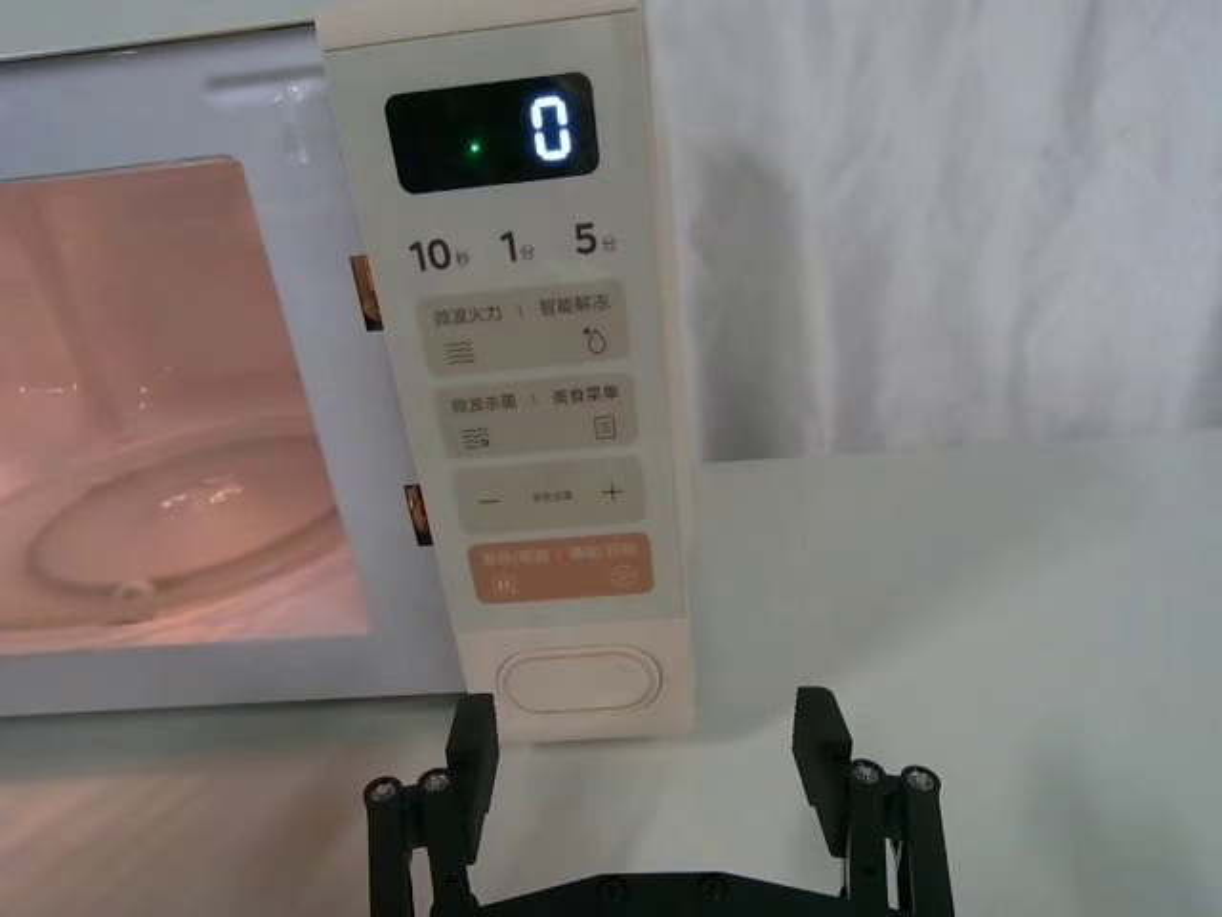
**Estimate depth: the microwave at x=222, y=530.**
Approx. 381 millimetres

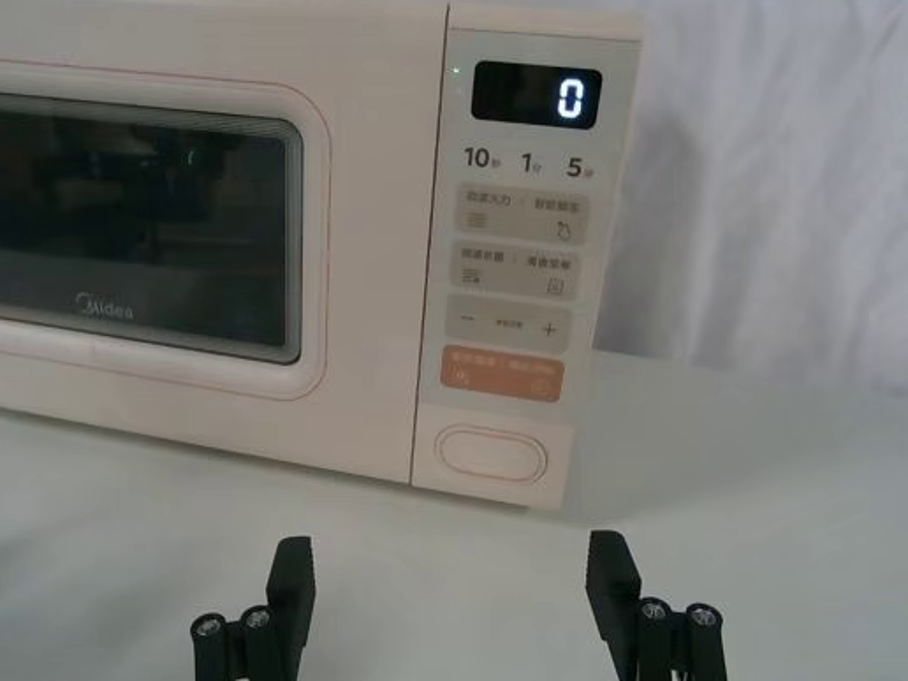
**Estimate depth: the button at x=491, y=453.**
Approx. 358 millimetres

